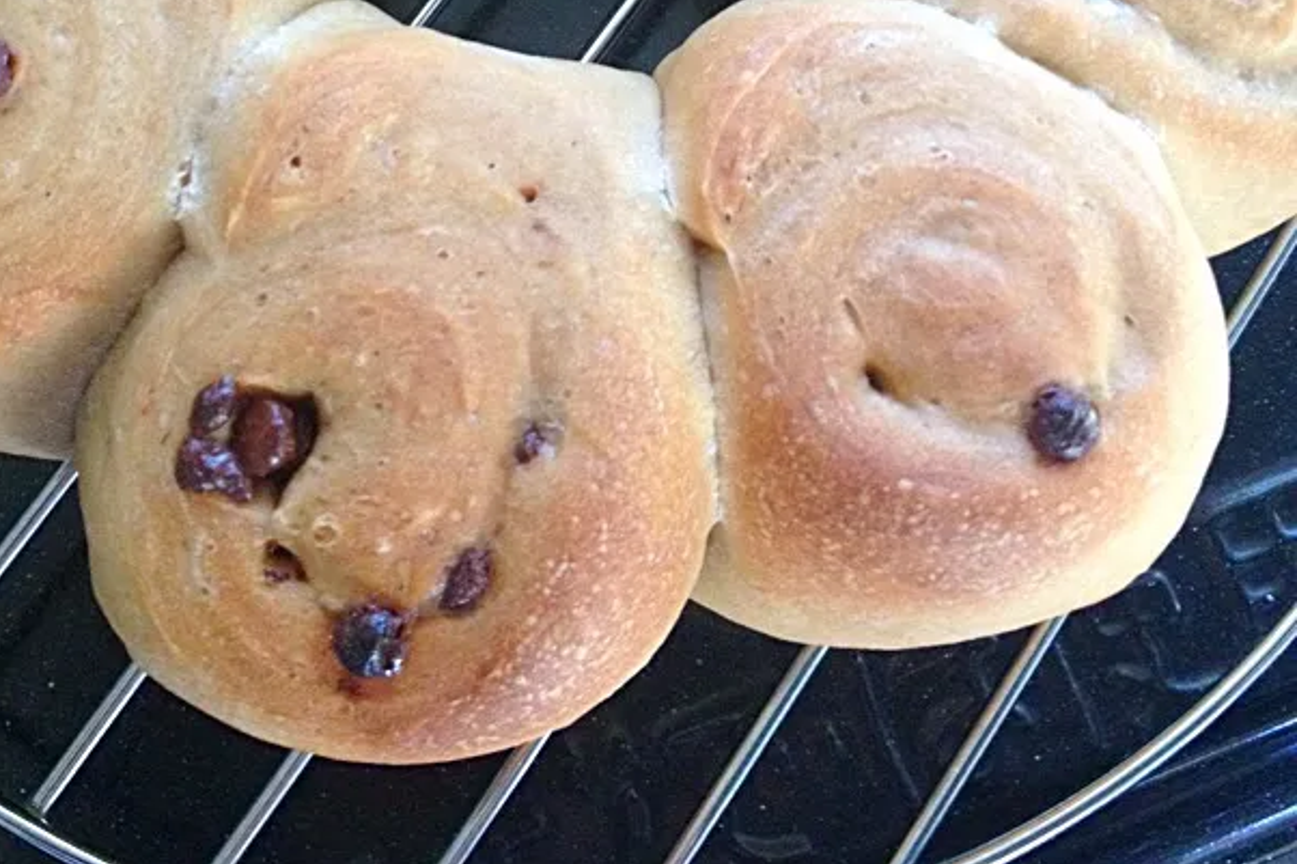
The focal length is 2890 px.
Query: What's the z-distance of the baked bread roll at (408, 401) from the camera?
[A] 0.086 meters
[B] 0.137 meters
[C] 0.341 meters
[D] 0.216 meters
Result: [C] 0.341 meters
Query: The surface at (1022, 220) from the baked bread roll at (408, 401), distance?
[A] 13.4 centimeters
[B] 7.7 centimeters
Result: [B] 7.7 centimeters
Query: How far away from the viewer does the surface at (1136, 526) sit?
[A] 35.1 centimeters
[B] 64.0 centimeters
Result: [A] 35.1 centimeters
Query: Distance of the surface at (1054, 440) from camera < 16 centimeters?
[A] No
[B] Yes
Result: [A] No
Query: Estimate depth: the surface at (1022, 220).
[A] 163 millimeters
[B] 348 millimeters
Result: [B] 348 millimeters
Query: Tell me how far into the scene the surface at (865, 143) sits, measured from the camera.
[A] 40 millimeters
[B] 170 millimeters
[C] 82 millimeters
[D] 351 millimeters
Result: [D] 351 millimeters
